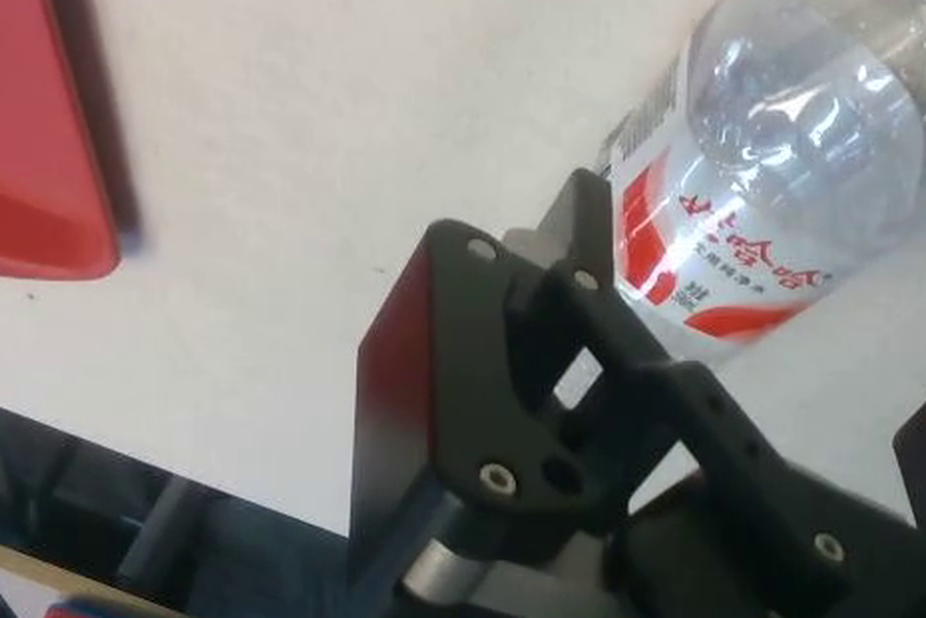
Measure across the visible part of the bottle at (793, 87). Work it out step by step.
Physical size ≈ 6.0 cm
Opposite edges: (706, 18), (921, 190)
Apparent size = √((921 - 706)² + (190 - 18)²) = 275 px
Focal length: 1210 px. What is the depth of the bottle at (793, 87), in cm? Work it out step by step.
Distance = focal length × physical size / apparent size = 1210 × 6.0 / 275 = 26.4 cm
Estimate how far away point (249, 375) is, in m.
0.545
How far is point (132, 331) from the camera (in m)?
0.544
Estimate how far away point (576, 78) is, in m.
0.328
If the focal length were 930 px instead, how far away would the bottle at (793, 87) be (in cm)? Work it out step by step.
Distance = focal length × physical size / apparent size = 930 × 6.0 / 275 = 20.3 cm
